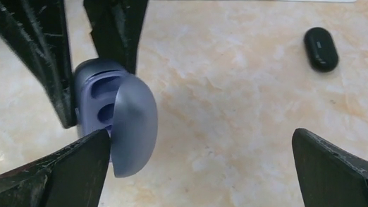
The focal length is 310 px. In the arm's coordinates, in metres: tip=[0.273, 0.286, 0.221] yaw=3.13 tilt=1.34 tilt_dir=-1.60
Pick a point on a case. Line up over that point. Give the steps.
Case: at (96, 93)
Going straight down, the gripper lands at: (189, 199)
Gap right in the image ~ -0.052 m
Gap up in the image ~ 0.018 m
Image right, in the arm's axes = (cos(yaw), sin(yaw)) = (cos(3.13), sin(3.13)) = (-1.000, 0.012)
Image up, in the arm's axes = (-sin(yaw), cos(yaw)) = (-0.012, -1.000)
Move = gap right * image right + gap up * image up = -0.052 * (-1.000, 0.012) + 0.018 * (-0.012, -1.000) = (0.052, -0.019) m
New position = tip + move = (0.273, 0.286) + (0.052, -0.019) = (0.325, 0.267) m
Length of the move = sqrt(0.052**2 + (-0.019)**2) = 0.055 m
Already lined up (within 0.02 m)? 0.055 >= 0.02, so no
